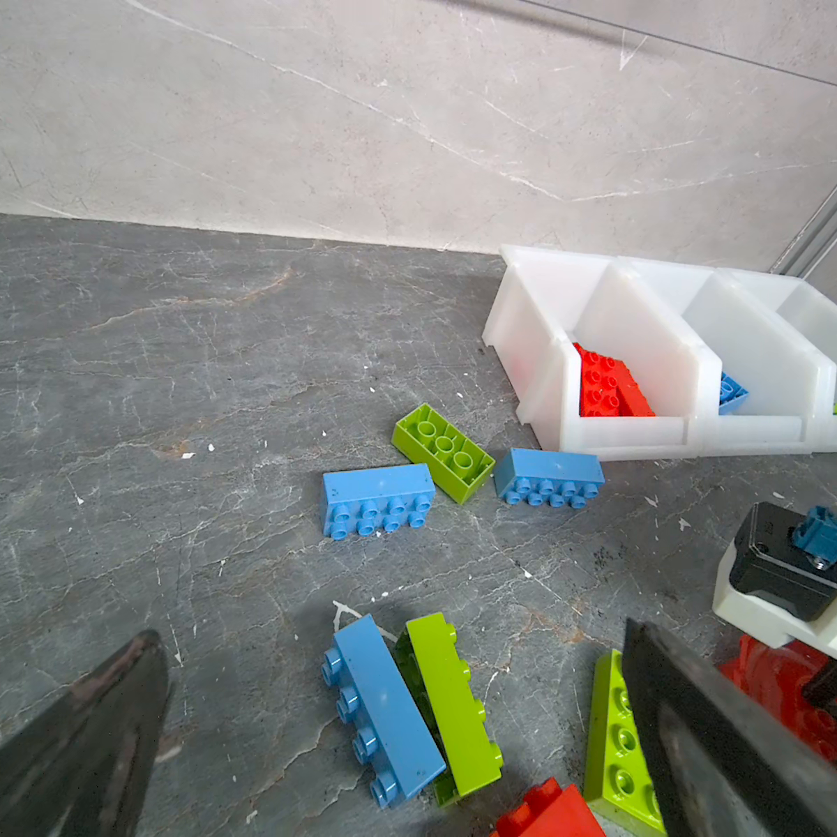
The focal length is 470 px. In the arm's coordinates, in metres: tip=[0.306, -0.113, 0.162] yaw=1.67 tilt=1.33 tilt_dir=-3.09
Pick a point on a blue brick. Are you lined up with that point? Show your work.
Blue brick: pixel (395, 745)
Going straight down, the gripper lands at: (332, 825)
Error right in the image: about 0.020 m
Error up in the image: about 0.018 m
Image right, in the arm's axes = (cos(yaw), sin(yaw)) = (cos(1.67), sin(1.67)) = (-0.099, 0.995)
Image up, in the arm's axes = (-sin(yaw), cos(yaw)) = (-0.995, -0.099)
Move = error right * image right + error up * image up = 0.020 * (-0.099, 0.995) + 0.018 * (-0.995, -0.099) = (-0.020, 0.018) m
New position = tip + move = (0.306, -0.113) + (-0.020, 0.018) = (0.286, -0.095) m
Length of the move = sqrt((-0.020)^2 + 0.018^2) = 0.027 m
Lined up (within 0.02 m)? 0.027 >= 0.02, so no
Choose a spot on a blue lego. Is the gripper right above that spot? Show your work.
Blue lego: pixel (553, 478)
Going straight down, the gripper lands at: (332, 825)
Error right in the image: about 0.122 m
Error up in the image: about 0.156 m
Image right, in the arm's axes = (cos(yaw), sin(yaw)) = (cos(1.67), sin(1.67)) = (-0.099, 0.995)
Image up, in the arm's axes = (-sin(yaw), cos(yaw)) = (-0.995, -0.099)
Move = error right * image right + error up * image up = 0.122 * (-0.099, 0.995) + 0.156 * (-0.995, -0.099) = (-0.167, 0.106) m
New position = tip + move = (0.306, -0.113) + (-0.167, 0.106) = (0.139, -0.007) m
Length of the move = sqrt((-0.167)^2 + 0.106^2) = 0.198 m
Lined up (within 0.02 m)? 0.198 >= 0.02, so no
